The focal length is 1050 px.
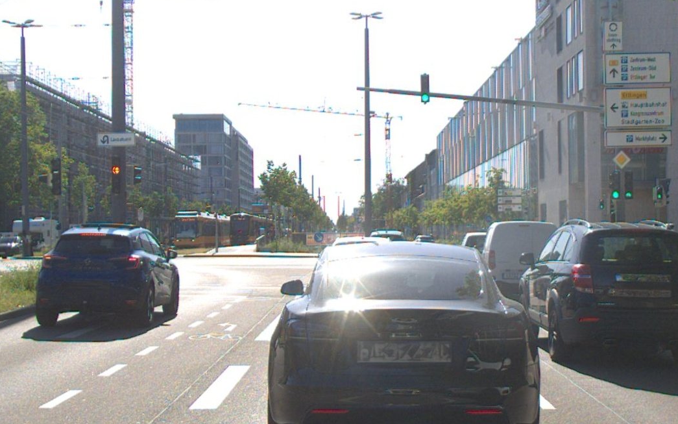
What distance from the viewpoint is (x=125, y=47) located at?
106 ft

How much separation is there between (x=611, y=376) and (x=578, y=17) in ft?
197

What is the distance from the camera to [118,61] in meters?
32.3

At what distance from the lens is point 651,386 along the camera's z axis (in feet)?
35.1

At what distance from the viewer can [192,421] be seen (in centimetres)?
878

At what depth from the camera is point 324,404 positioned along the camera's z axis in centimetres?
676

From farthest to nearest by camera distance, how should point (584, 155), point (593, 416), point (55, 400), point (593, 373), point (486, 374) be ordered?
point (584, 155) > point (593, 373) > point (55, 400) > point (593, 416) > point (486, 374)

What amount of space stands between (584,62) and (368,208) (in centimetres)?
1648

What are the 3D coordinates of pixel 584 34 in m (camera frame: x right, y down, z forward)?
(15.71, -10.82, 66.45)

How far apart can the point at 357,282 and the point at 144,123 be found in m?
26.6

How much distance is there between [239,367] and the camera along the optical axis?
1216 cm

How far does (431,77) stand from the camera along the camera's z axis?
31.9 meters

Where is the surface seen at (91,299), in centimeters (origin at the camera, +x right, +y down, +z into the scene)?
(-382, 129, 1639)

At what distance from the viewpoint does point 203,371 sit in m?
11.8

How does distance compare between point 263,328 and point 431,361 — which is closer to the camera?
point 431,361

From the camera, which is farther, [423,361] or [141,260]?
[141,260]

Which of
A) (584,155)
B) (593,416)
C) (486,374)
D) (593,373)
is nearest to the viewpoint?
(486,374)

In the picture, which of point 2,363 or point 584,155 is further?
point 584,155

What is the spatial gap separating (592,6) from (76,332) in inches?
2203

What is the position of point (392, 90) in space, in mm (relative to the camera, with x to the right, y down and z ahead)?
(1657, -3558, 32297)

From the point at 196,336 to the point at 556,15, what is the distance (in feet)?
209

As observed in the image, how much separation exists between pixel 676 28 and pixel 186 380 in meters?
60.9

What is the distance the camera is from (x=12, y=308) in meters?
19.1
